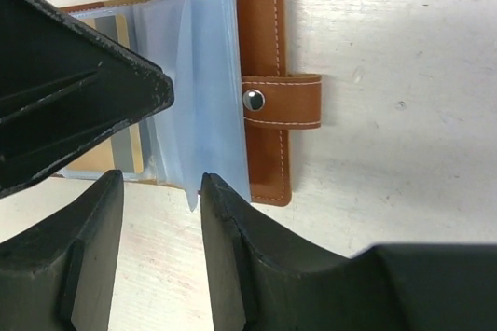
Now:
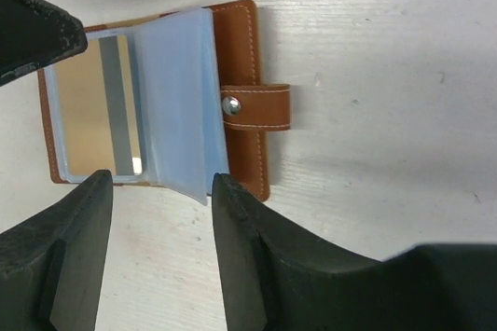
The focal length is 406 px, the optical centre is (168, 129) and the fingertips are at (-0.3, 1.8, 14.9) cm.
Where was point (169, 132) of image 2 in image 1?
[178, 128]
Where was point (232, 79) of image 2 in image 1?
[253, 69]
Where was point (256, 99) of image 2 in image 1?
[283, 92]
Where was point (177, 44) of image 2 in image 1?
[188, 26]
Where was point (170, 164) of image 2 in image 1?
[179, 163]
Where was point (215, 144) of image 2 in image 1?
[234, 143]
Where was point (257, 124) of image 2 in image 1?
[283, 121]
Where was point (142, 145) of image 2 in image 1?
[145, 141]
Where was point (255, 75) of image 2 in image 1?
[279, 63]
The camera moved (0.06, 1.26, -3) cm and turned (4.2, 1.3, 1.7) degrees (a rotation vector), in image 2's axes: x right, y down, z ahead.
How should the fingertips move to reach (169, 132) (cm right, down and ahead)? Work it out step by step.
Match in image 1: (178, 128)
Lens distortion: small
Without the rotation = (178, 128) rotated by (-4.2, -1.3, -1.7) degrees = (169, 158)
Disparity in y = 158 − 132 = 26 px
Pixels from centre = 158 − 129 = 29 px
Depth = (focal length × move down − pixels from centre × move ahead) / disparity = (406 × 1.26 − 29 × (-3)) / 26 = (511.56 − (-87)) / 26 = 598.56 / 26 = 23.0 cm
Right of the camera = (x − centre x) × depth / focal length = (169 − 168) × 23.0 / 406 = 0.1 cm
Down from the camera = (y − centre y) × depth / focal length = (132 − 129) × 23.0 / 406 = 0.2 cm
From the fingertips = (right, down, depth) − fingertips = (0.1, 0.2, 23.0) − (-0.3, 1.8, 14.9) = (0.4, -1.6, 8.1) cm
Between the fingers? no
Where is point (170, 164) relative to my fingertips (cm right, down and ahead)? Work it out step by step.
Match in image 1: (179, 163)
Lens distortion: small
Without the rotation = (179, 163) rotated by (-4.2, -1.3, -1.7) degrees = (171, 193)
Disparity in y = 193 − 164 = 29 px
Pixels from centre = 193 − 129 = 64 px
Depth = (focal length × move down − pixels from centre × move ahead) / disparity = (406 × 1.26 − 64 × (-3)) / 29 = (511.56 − (-192)) / 29 = 703.56 / 29 = 24.3 cm
Right of the camera = (x − centre x) × depth / focal length = (170 − 168) × 24.3 / 406 = 0.1 cm
Down from the camera = (y − centre y) × depth / focal length = (164 − 129) × 24.3 / 406 = 2.1 cm
From the fingertips = (right, down, depth) − fingertips = (0.1, 2.1, 24.3) − (-0.3, 1.8, 14.9) = (0.4, 0.3, 9.4) cm
Between the fingers? no
